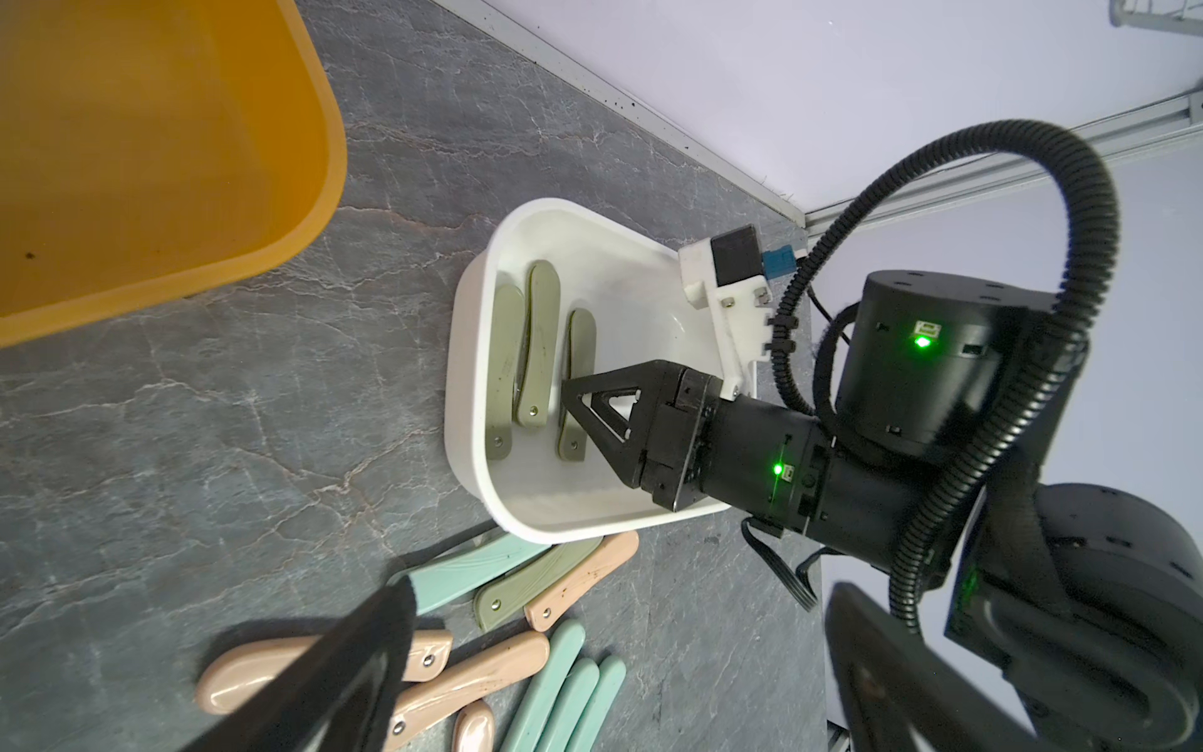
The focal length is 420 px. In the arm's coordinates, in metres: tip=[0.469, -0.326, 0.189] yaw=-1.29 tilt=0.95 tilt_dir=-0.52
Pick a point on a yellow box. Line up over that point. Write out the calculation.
Yellow box: at (163, 163)
Going straight down, the gripper lands at: (374, 511)
Gap right in the image ≈ -0.086 m
Gap up in the image ≈ 0.135 m
Image right, in the arm's axes = (cos(yaw), sin(yaw)) = (cos(-1.29), sin(-1.29)) = (0.277, -0.961)
Image up, in the arm's axes = (-sin(yaw), cos(yaw)) = (0.961, 0.277)
Move = gap right · image right + gap up · image up = -0.086 · (0.277, -0.961) + 0.135 · (0.961, 0.277) = (0.106, 0.120) m
Goal = tip + move = (0.469, -0.326) + (0.106, 0.120) = (0.575, -0.206) m
Distance to move = √(0.106² + 0.120²) = 0.160 m
Already lined up (within 0.02 m)? 0.160 ≥ 0.02, so no
